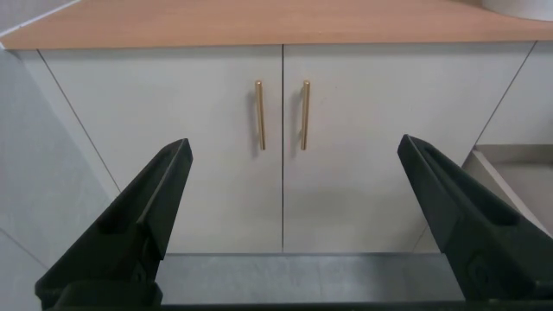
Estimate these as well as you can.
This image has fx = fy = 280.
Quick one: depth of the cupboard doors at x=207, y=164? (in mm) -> 597 millimeters, roughly.
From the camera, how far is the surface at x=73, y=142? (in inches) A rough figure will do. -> 22 inches from the camera.
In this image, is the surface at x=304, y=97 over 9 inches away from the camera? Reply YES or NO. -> YES
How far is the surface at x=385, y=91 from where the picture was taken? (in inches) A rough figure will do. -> That's 18 inches.
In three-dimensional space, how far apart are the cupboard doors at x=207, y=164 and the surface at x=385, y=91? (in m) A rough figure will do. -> roughly 0.37 meters
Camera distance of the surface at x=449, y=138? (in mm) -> Close to 535 millimeters.
